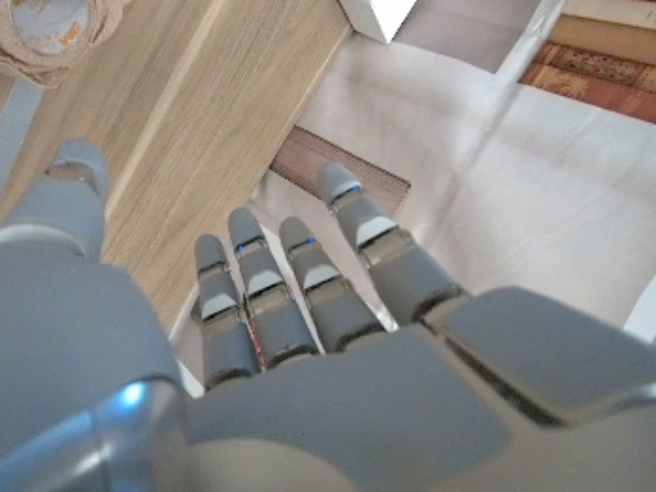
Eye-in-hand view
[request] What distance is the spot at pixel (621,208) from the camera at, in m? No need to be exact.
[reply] 0.36m or so.
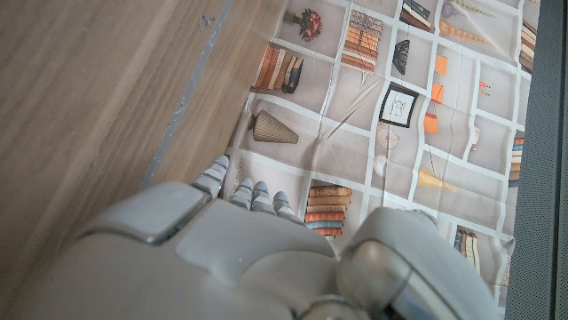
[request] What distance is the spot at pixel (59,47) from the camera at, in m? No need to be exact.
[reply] 0.10m or so.
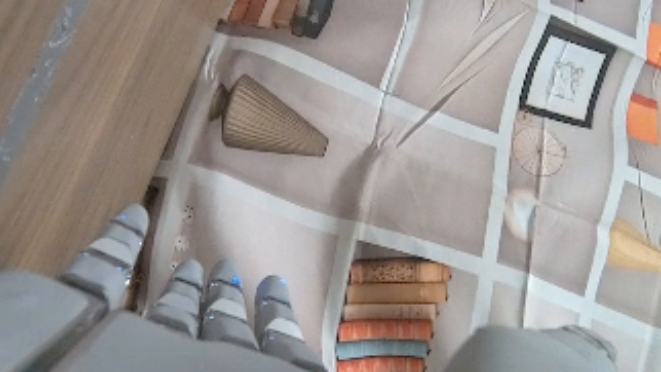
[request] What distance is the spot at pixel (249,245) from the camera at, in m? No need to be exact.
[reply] 0.48m or so.
